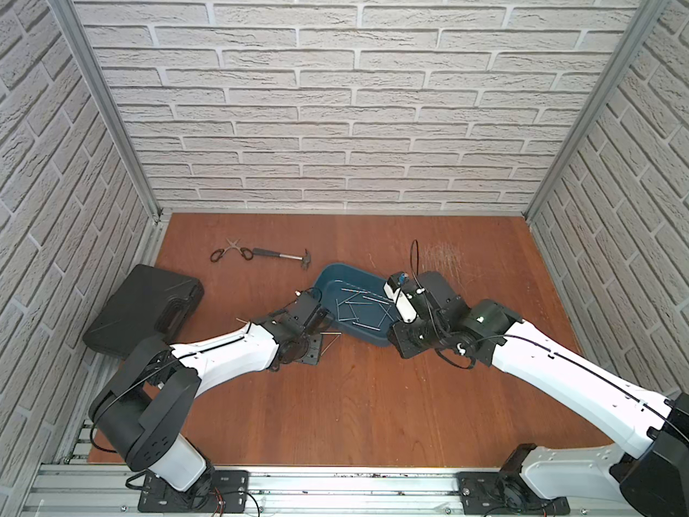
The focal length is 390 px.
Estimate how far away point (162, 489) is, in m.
0.75
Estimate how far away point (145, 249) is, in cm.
118.8
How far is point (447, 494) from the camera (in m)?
0.77
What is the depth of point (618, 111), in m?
0.91
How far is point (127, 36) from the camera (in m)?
0.87
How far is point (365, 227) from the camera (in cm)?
120.1
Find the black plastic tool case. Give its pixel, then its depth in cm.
(148, 298), 96.5 cm
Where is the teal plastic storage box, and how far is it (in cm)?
(360, 303), 102.2 cm
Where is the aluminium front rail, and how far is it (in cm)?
(284, 510), 74.8 cm
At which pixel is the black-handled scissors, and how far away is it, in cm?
(217, 255), 112.0 cm
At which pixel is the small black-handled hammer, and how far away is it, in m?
(305, 259), 1.103 m
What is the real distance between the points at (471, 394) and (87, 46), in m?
1.15
